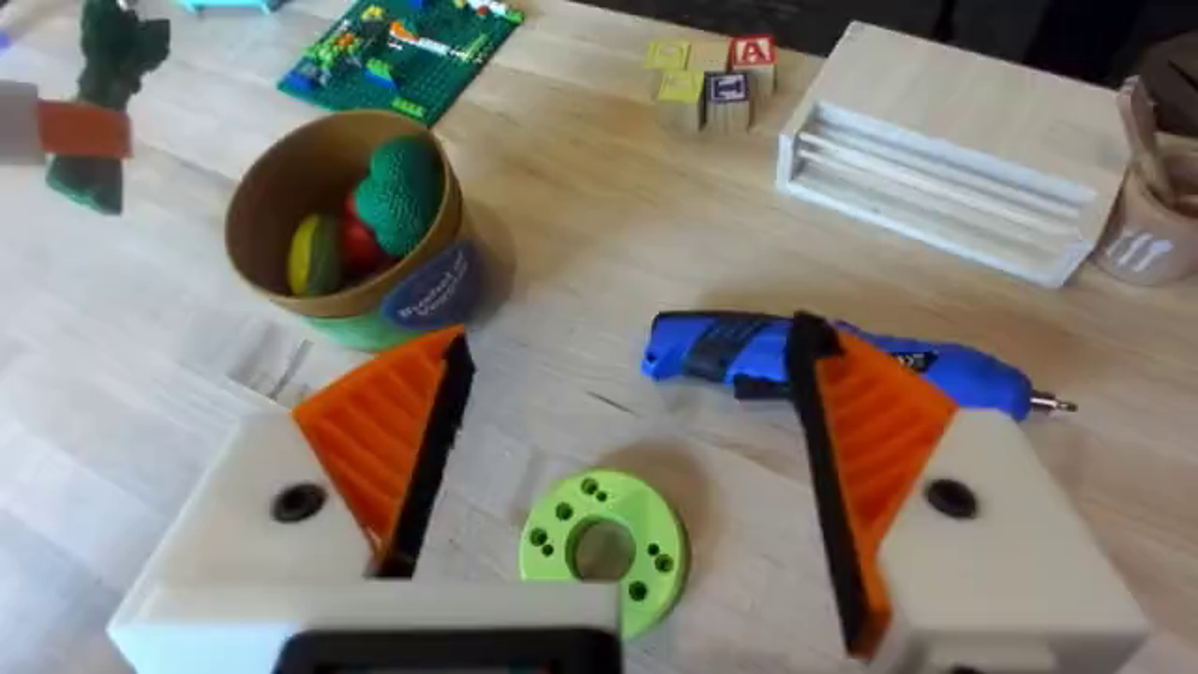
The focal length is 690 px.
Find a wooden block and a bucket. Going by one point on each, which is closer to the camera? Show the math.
Wooden block: at (680, 94), depth ≈ 52.7 cm
Bucket: at (302, 178), depth ≈ 45.9 cm
Comparison: 45.9 < 52.7
Answer: bucket
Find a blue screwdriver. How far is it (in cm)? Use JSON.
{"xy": [721, 347], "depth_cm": 40.6}
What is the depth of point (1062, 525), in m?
0.11
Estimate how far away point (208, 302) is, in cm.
53.3
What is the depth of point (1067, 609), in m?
0.10
